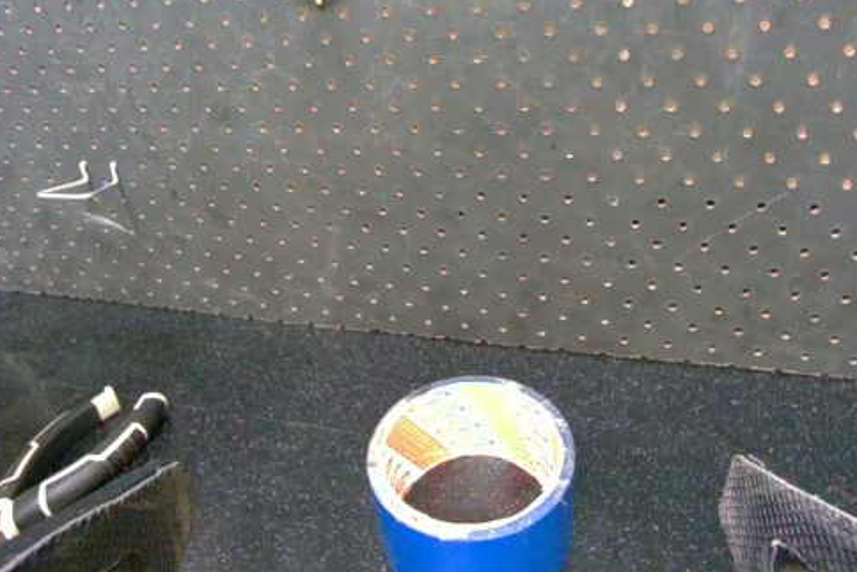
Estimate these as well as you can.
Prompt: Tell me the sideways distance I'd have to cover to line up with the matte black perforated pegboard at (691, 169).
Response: Centering the tool tip on the matte black perforated pegboard at (691, 169) calls for a sideways translation of 12.3 centimeters to the right.

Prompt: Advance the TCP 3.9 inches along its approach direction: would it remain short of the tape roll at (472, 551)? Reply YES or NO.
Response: NO

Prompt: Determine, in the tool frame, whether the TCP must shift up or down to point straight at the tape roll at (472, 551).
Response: In gripper coordinates, pointing straight at the tape roll at (472, 551) requires the gripper to move down.

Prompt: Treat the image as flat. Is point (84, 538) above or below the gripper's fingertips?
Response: In the image, point (84, 538) is below the gripper's fingertips.

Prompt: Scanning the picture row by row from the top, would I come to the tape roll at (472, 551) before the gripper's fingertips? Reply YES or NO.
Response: NO.

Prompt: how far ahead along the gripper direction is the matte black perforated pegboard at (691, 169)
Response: In the pointing direction, the distance still to close between the jaws and the matte black perforated pegboard at (691, 169) is 23.9 centimeters.

